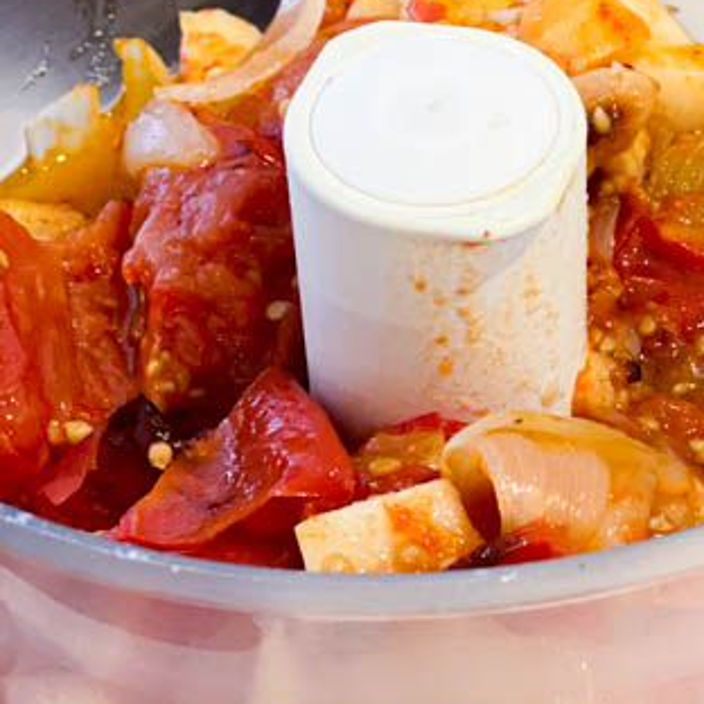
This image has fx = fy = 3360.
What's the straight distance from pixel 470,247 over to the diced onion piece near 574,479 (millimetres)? 35 millimeters
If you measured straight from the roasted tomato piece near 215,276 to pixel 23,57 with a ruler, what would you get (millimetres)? 64 millimeters
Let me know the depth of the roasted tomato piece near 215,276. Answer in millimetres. 485 millimeters
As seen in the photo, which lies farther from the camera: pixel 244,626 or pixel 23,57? pixel 23,57
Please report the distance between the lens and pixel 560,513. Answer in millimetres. 437 millimeters
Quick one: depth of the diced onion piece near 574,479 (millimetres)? 441 millimeters
